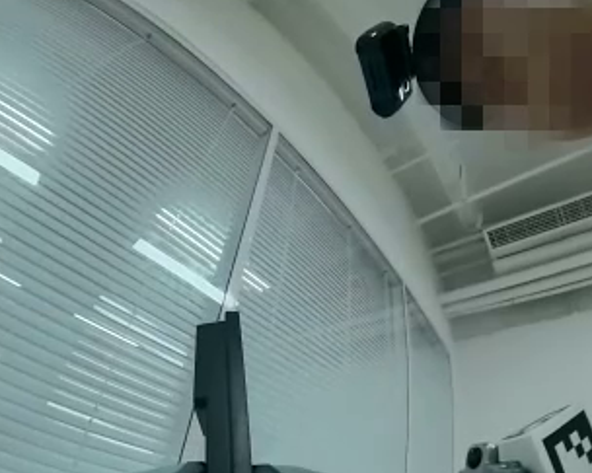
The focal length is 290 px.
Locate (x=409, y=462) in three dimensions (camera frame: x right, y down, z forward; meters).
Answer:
(0.547, 0.908, 1.020)

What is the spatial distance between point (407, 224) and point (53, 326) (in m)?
2.324

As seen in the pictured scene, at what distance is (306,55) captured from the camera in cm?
201.4

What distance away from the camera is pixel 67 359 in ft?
1.008

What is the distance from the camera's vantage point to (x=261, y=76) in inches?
51.16

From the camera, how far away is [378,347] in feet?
3.667

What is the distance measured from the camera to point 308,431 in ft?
2.064

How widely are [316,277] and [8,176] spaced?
82.1 centimetres

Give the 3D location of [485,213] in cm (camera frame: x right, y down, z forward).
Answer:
(163.0, -26.7, 252.2)

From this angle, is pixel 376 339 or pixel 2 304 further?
pixel 376 339

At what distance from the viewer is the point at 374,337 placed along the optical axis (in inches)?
44.12

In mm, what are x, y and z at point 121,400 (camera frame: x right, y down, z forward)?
(-261, 241, 344)

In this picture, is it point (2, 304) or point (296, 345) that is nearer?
point (2, 304)

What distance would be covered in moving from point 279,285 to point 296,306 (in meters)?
0.083

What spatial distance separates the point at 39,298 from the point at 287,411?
1.852ft

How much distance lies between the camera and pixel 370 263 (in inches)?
53.65

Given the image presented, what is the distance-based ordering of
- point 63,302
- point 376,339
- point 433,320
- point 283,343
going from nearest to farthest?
point 63,302, point 283,343, point 376,339, point 433,320

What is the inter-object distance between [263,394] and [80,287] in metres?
0.431

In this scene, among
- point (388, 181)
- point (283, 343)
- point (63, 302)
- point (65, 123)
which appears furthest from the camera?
point (388, 181)

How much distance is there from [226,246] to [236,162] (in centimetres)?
29.7

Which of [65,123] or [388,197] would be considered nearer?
[65,123]

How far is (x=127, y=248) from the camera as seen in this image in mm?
469

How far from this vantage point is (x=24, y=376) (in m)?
0.248
